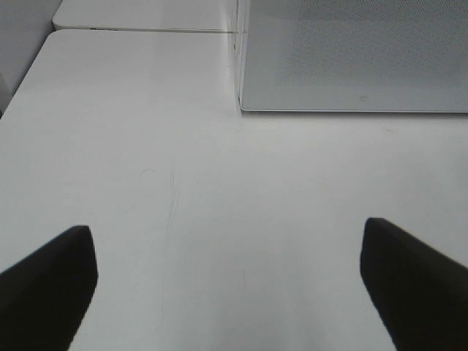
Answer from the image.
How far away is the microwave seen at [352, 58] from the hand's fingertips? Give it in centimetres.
39.9 cm.
